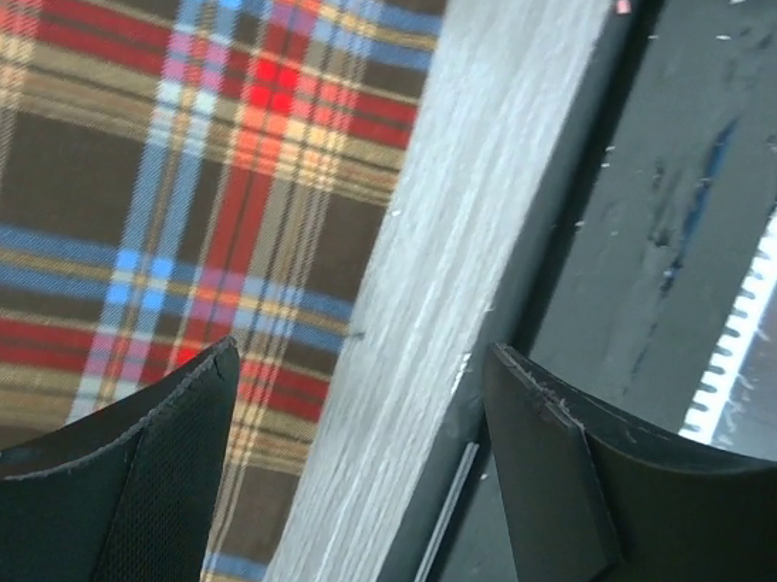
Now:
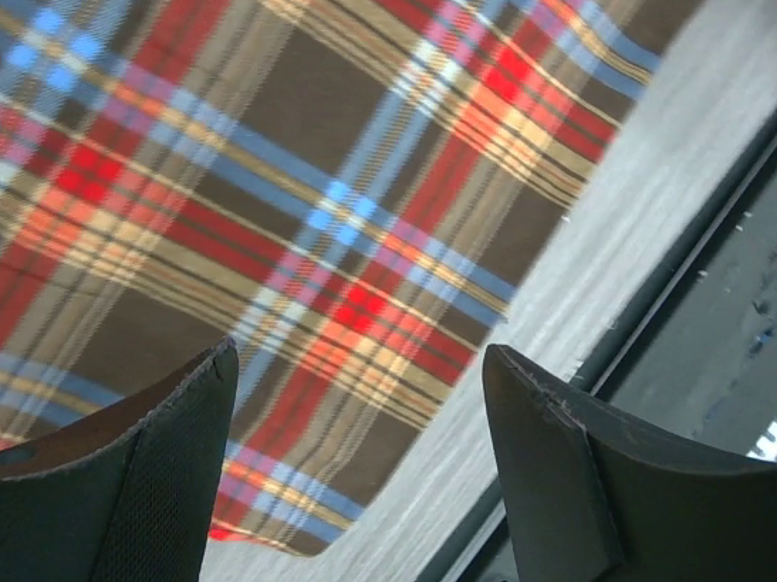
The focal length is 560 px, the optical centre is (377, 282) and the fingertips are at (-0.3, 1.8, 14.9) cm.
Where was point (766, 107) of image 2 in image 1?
[591, 30]
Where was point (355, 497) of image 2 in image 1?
[255, 557]
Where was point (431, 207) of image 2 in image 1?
[235, 247]
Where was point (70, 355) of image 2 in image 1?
out of view
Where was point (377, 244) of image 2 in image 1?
[188, 301]
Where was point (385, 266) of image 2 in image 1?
[205, 320]
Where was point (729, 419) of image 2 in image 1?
[660, 366]
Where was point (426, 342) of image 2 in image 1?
[276, 384]
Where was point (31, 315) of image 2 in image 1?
out of view
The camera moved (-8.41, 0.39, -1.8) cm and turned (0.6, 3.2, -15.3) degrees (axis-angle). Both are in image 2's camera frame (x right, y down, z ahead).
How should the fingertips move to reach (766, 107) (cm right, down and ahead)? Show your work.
In image 1: (591, 30)
Lens distortion: small
Without the rotation = (591, 30) rotated by (-0.6, -3.2, 15.3) degrees = (611, 102)
Parallax in x = 611 - 766 = -155 px
Pixels from centre = 611 - 377 = 234 px
Depth = (focal length · move right - pixels from centre · move ahead) / parallax = (560 · (-8.41) - 234 · (-1.8)) / (-155) = (-4709.6 - (-421.2)) / (-155) = -4288.4 / (-155) = 27.7 cm
Right of the camera ≈ 19.5 cm
Down from the camera ≈ -8.8 cm
From the fingertips = (right, down, depth) - fingertips = (19.5, -8.8, 27.7) - (-0.3, 1.8, 14.9) = (19.8, -10.6, 12.8) cm
Would the fingertips close on that exact spot? no
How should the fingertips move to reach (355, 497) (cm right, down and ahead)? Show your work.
In image 1: (255, 557)
Lens distortion: small
Without the rotation = (255, 557) rotated by (-0.6, -3.2, 15.3) degrees = (150, 522)
Parallax in x = 150 - 355 = -205 px
Pixels from centre = 150 - 377 = -227 px
Depth = (focal length · move right - pixels from centre · move ahead) / parallax = (560 · (-8.41) - (-227) · (-1.8)) / (-205) = (-4709.6 - 408.6) / (-205) = -5118.2 / (-205) = 25.0 cm
Right of the camera = (x - centre x) · depth / focal length = (355 - 377) · 25.0 / 560 = -1.0 cm
Down from the camera = (y - centre y) · depth / focal length = (497 - 282) · 25.0 / 560 = 9.6 cm
From the fingertips = (right, down, depth) - fingertips = (-1.0, 9.6, 25.0) - (-0.3, 1.8, 14.9) = (-0.7, 7.8, 10.1) cm
Would the fingertips close on that exact spot? no
